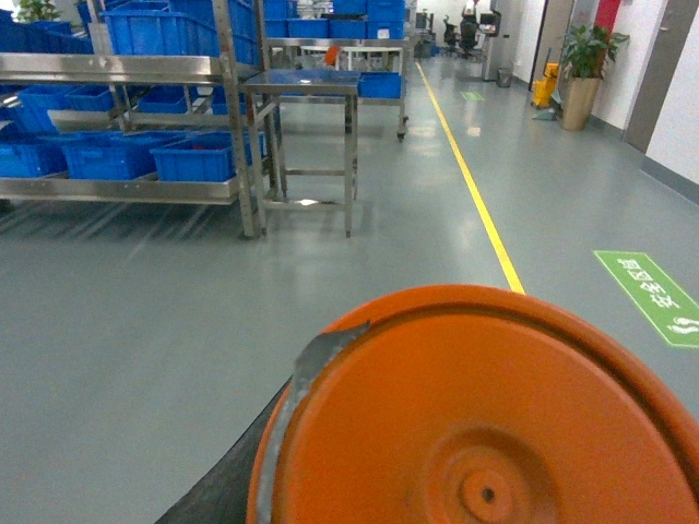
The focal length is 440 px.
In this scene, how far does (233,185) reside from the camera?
2133 millimetres

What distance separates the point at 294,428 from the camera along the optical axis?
94 mm

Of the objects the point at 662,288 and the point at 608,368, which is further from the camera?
the point at 662,288

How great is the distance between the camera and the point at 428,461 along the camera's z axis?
0.093 metres

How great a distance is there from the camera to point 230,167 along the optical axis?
2172 mm

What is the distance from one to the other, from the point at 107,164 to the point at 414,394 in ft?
7.883

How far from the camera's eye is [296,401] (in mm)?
98

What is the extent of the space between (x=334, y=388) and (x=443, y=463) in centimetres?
2.8

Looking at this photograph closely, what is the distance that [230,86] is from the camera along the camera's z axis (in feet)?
6.376

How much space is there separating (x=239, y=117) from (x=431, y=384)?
2.133m

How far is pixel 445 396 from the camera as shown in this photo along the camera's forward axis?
98mm

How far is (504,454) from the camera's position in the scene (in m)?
0.092

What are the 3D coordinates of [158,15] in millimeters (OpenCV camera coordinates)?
(-776, -1007, 1711)

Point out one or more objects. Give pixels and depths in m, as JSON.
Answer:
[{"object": "orange cap", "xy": [481, 427], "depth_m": 0.095}]

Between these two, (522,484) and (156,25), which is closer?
(522,484)

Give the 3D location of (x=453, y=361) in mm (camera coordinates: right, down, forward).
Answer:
(22, 21, 99)

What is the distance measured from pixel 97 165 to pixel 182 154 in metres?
0.443
